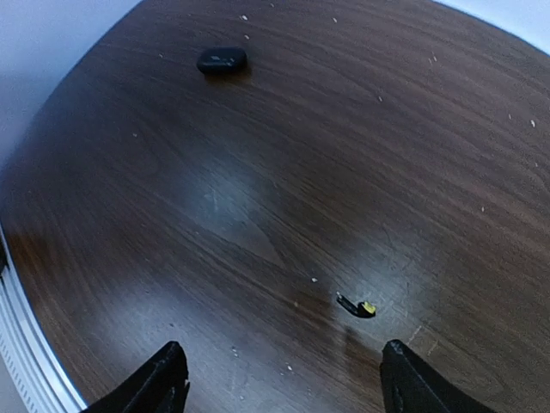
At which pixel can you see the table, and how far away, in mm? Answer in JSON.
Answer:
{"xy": [284, 172], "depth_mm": 268}

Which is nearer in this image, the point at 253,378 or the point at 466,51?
the point at 253,378

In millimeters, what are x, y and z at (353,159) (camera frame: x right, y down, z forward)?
(68, -41, 258)

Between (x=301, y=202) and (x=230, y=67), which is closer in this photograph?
(x=301, y=202)

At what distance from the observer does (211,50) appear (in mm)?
329

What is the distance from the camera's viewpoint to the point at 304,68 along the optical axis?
0.311m

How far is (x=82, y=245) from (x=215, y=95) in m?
0.244

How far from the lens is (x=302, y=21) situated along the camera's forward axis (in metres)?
0.348

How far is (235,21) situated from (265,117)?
0.211m

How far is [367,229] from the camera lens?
0.765 ft

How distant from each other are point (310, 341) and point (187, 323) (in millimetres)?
109

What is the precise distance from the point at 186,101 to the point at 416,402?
0.360 metres

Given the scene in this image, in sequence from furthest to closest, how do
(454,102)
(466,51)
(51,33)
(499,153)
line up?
(51,33)
(466,51)
(454,102)
(499,153)

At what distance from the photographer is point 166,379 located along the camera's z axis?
74 millimetres

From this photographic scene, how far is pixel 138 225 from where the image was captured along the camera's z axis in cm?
28.4

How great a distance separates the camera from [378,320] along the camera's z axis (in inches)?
8.09

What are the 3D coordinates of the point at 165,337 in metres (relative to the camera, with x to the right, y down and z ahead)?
(-0.105, 0.122, 0.236)

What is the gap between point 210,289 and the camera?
0.800 ft
